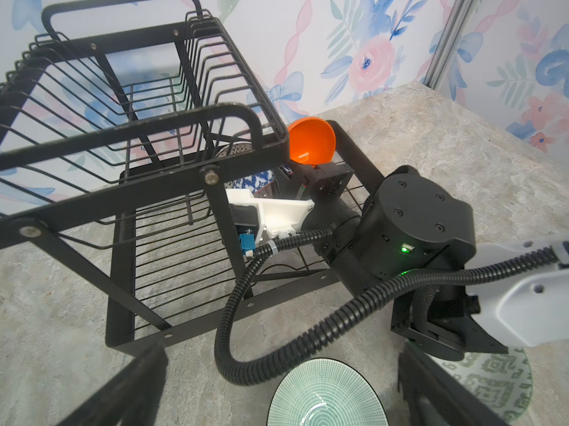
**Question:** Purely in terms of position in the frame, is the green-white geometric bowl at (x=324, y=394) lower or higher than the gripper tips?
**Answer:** In the frame, the green-white geometric bowl at (x=324, y=394) appears lower than the gripper tips.

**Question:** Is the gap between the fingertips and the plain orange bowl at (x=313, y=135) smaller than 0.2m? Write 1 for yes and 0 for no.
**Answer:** 0

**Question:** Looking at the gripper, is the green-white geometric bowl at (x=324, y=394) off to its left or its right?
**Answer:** Going by the photo, right.

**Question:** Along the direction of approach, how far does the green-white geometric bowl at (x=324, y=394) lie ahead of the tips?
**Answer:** Still 98mm.

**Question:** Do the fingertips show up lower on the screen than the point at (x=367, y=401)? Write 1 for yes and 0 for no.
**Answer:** 0.

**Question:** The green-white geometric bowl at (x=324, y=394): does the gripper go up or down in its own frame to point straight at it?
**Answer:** Move the gripper down.

